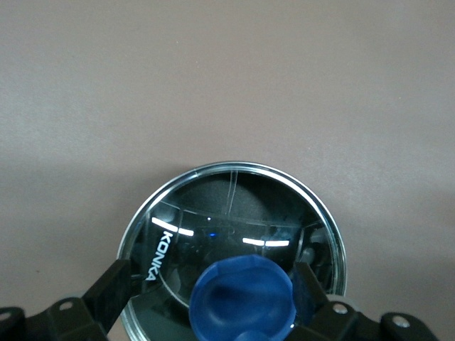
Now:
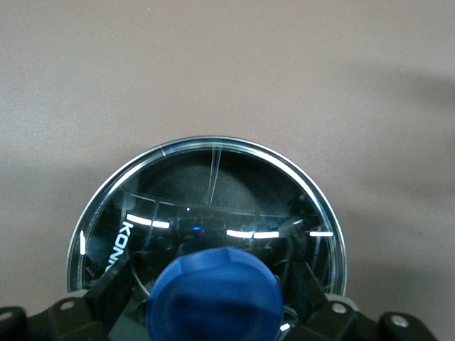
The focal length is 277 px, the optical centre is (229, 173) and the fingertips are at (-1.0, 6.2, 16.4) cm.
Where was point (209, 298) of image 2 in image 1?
[237, 296]
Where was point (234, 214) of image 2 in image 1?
[249, 223]
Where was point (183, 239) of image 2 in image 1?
[208, 244]
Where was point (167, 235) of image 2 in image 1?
[193, 241]
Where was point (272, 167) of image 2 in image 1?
[286, 187]
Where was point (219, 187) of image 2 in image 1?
[235, 200]
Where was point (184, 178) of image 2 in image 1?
[205, 191]
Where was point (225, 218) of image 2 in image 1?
[241, 227]
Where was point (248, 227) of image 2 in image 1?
[261, 236]
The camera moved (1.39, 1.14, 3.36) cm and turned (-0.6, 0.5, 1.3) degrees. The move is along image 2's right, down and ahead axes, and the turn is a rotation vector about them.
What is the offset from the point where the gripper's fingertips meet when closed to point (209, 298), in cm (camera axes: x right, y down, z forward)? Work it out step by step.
Same point in image 1: (237, 296)
Lens distortion: small
Without the rotation = (237, 296) rotated by (0.6, -0.5, -1.3) degrees = (237, 292)
Parallax in x = 237 − 209 = 28 px
Pixels from centre = 237 − 229 = 8 px
Depth = (focal length × move right − pixels from centre × move ahead) / parallax = (277 × 1.39 − 8 × 3.36) / 28 = (385.03 − 26.88) / 28 = 358.15 / 28 = 12.8 cm
Right of the camera = (x − centre x) × depth / focal length = (209 − 229) × 12.8 / 277 = -0.9 cm
Down from the camera = (y − centre y) × depth / focal length = (298 − 173) × 12.8 / 277 = 5.8 cm
From the fingertips = (right, down, depth) − fingertips = (-0.9, 5.8, 12.8) − (-1.0, 6.2, 16.4) = (0.1, -0.4, -3.6) cm
Between the fingers? maybe
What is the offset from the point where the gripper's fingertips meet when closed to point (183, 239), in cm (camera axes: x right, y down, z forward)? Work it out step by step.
Same point in image 1: (208, 244)
Lens distortion: small
Without the rotation = (208, 244) rotated by (0.6, -0.5, -1.3) degrees = (207, 241)
Parallax in x = 207 − 183 = 24 px
Pixels from centre = 207 − 229 = -22 px
Depth = (focal length × move right − pixels from centre × move ahead) / parallax = (277 × 1.39 − (-22) × 3.36) / 24 = (385.03 − (-73.92)) / 24 = 458.95 / 24 = 19.1 cm
Right of the camera = (x − centre x) × depth / focal length = (183 − 229) × 19.1 / 277 = -3.2 cm
Down from the camera = (y − centre y) × depth / focal length = (239 − 173) × 19.1 / 277 = 4.6 cm
From the fingertips = (right, down, depth) − fingertips = (-3.2, 4.6, 19.1) − (-1.0, 6.2, 16.4) = (-2.2, -1.6, 2.7) cm
Between the fingers? no
